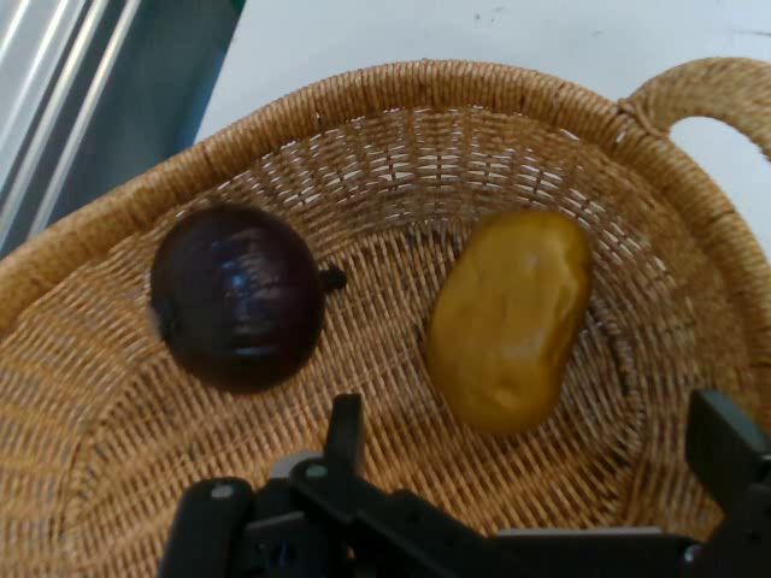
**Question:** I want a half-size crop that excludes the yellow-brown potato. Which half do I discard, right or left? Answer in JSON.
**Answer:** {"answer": "right"}

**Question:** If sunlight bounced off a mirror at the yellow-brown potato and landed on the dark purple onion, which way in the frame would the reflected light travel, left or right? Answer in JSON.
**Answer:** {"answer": "left"}

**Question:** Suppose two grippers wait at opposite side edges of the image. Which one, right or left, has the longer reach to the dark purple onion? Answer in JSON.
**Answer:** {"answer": "right"}

